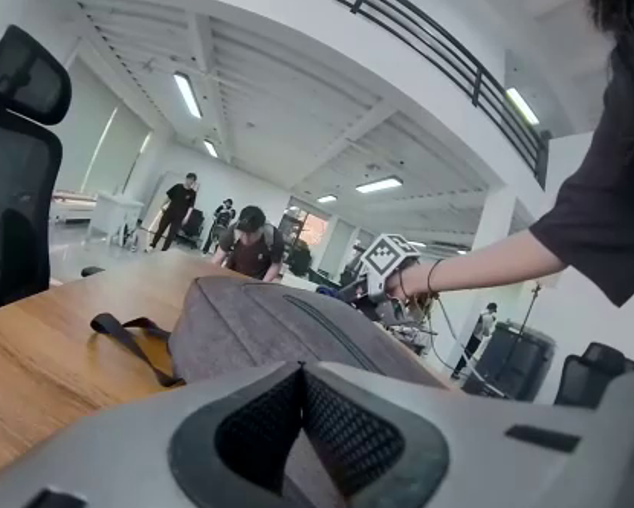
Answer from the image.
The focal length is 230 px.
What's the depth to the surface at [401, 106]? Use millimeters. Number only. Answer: 1729
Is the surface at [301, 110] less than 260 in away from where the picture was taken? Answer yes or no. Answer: yes
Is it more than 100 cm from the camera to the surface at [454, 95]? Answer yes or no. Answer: yes
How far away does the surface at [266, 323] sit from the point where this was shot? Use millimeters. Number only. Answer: 208
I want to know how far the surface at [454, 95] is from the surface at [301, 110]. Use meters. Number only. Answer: 1.84
